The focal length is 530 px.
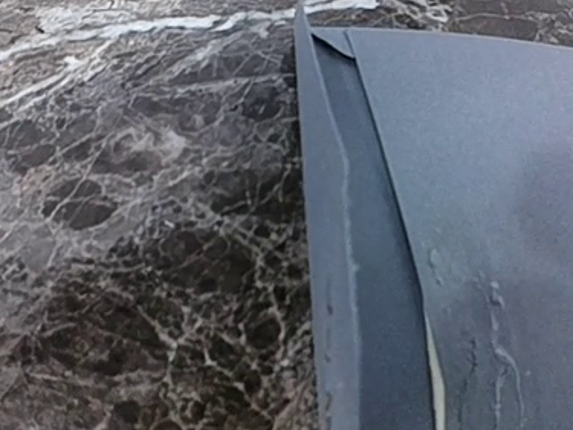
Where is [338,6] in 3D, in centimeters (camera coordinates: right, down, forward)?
(1.7, -6.9, 16.6)

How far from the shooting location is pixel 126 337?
0.114 m

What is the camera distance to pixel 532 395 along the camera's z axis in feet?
0.362

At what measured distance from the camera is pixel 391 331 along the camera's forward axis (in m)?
0.116

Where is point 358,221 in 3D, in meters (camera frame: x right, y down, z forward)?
(0.018, 0.002, 0.129)

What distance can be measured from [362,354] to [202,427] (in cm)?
3.9

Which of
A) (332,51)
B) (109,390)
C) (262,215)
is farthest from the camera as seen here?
(332,51)

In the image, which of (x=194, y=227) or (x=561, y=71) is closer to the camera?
(x=194, y=227)

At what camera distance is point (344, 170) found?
136mm

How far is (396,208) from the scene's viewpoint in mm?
131

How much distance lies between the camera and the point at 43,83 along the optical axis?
0.144 metres

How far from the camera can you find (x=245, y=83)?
0.148 m

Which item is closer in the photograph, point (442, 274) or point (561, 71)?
point (442, 274)

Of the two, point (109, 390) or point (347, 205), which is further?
point (347, 205)

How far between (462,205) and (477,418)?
0.055 meters

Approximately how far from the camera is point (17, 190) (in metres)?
0.128

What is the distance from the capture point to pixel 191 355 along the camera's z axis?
0.370 ft

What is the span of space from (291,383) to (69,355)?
2.00 inches

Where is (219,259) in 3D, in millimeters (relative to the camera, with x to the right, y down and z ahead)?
(-16, 10, 124)

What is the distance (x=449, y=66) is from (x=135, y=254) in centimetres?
10.9

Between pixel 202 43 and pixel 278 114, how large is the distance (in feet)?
0.118

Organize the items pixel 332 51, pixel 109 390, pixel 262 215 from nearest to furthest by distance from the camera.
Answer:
pixel 109 390 < pixel 262 215 < pixel 332 51
